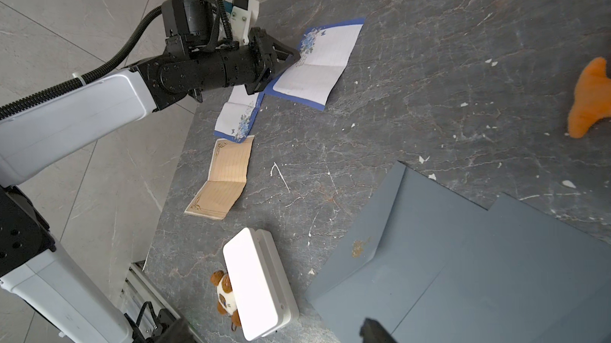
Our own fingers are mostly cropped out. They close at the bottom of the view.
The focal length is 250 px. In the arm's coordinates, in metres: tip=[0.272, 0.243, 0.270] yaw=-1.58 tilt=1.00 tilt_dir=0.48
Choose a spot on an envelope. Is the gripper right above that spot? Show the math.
Envelope: at (519, 308)
Going straight down, the gripper lands at: (417, 306)
Error right in the picture ≈ 0.087 m
Error up in the picture ≈ 0.001 m
Picture right, in the arm's axes = (cos(yaw), sin(yaw)) = (cos(-1.58), sin(-1.58)) = (-0.009, -1.000)
Picture up, in the arm's axes = (-sin(yaw), cos(yaw)) = (1.000, -0.009)
Move = error right × picture right + error up × picture up = 0.087 × (-0.009, -1.000) + 0.001 × (1.000, -0.009) = (0.000, -0.087) m
Goal = tip + move = (0.272, 0.243) + (0.000, -0.087) = (0.272, 0.156) m
Distance to move = √(0.000² + (-0.087)²) = 0.087 m
Lined up (within 0.02 m)? 0.087 ≥ 0.02, so no
